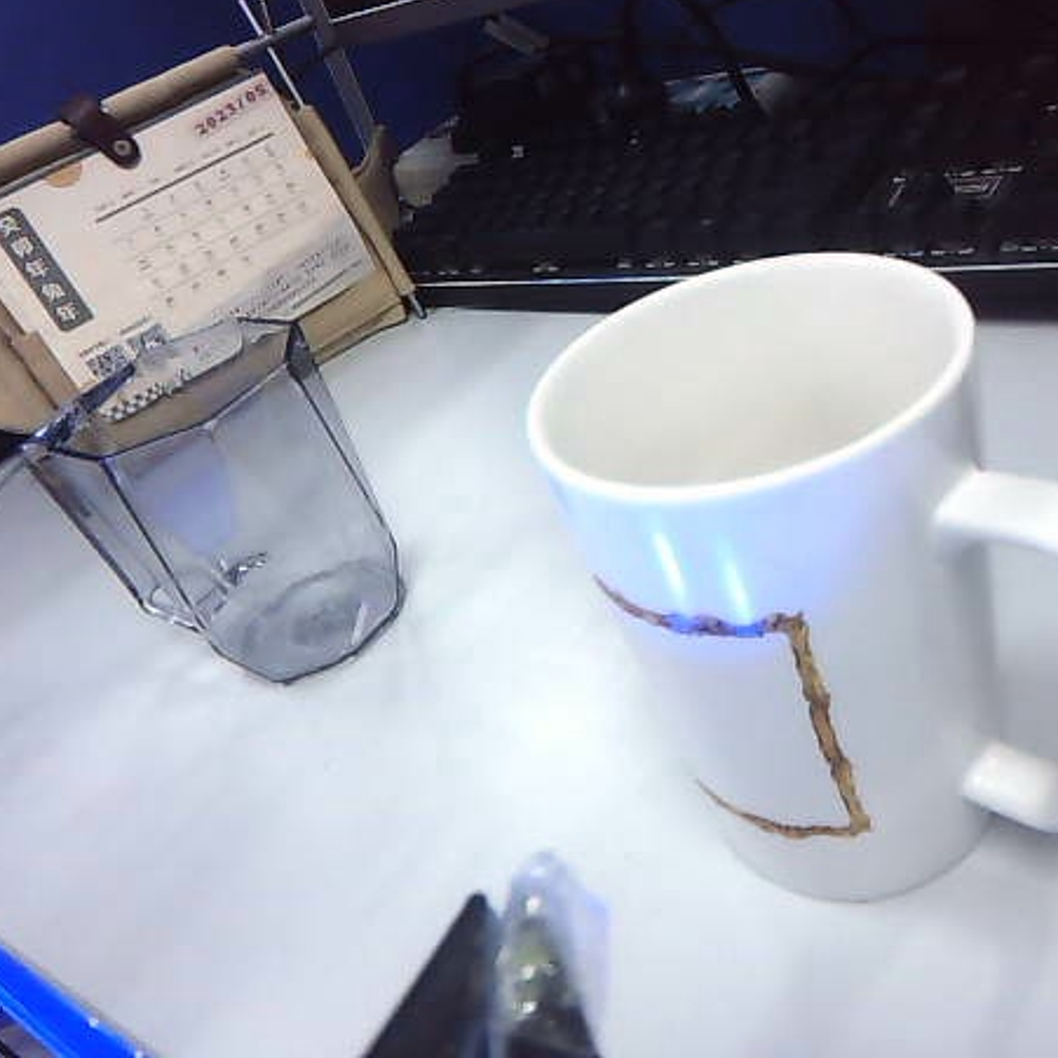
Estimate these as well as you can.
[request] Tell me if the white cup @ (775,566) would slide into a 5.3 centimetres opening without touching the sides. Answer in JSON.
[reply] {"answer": false}
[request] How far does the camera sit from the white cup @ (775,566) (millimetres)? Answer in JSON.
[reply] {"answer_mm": 173}
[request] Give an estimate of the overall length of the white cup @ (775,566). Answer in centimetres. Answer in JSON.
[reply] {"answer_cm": 12.4}
